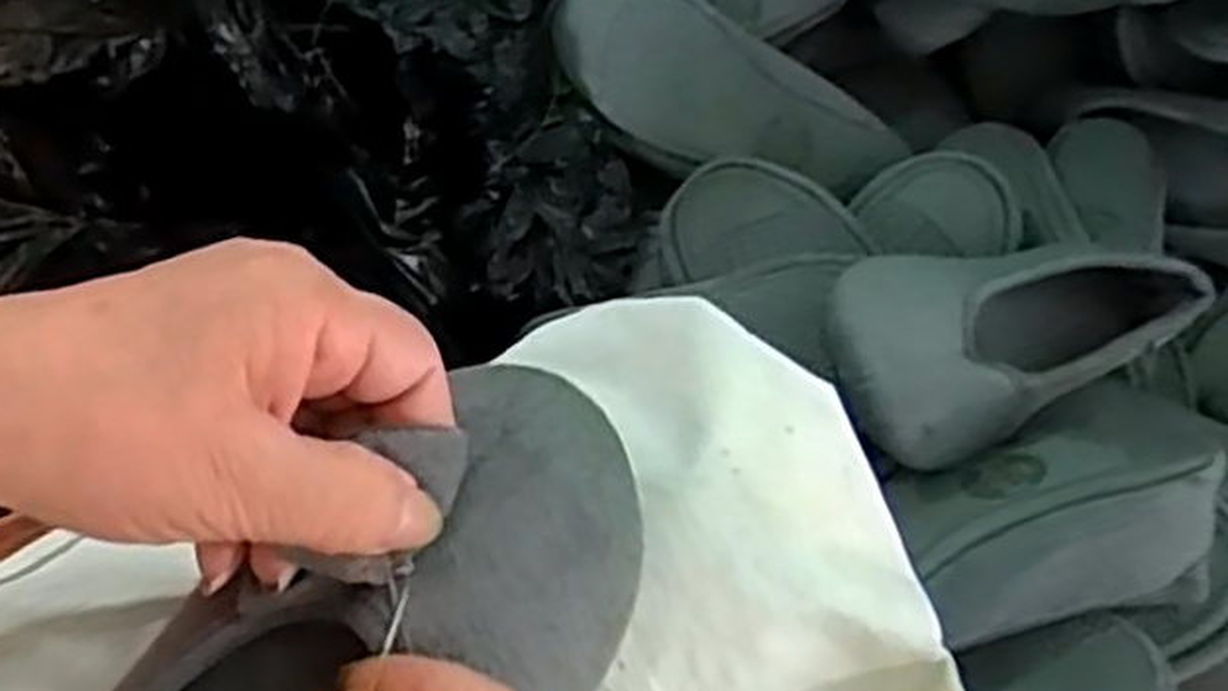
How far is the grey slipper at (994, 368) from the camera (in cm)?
59.0
